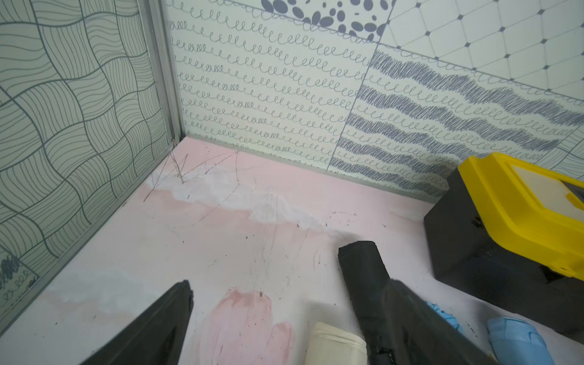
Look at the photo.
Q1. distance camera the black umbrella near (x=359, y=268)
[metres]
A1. 0.301

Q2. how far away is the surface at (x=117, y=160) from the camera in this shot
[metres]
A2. 0.375

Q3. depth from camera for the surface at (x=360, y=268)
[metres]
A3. 0.301

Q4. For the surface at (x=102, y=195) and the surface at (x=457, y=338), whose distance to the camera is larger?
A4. surface at (x=102, y=195)

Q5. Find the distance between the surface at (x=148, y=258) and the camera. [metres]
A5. 0.291

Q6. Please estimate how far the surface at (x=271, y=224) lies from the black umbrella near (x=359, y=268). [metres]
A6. 0.159

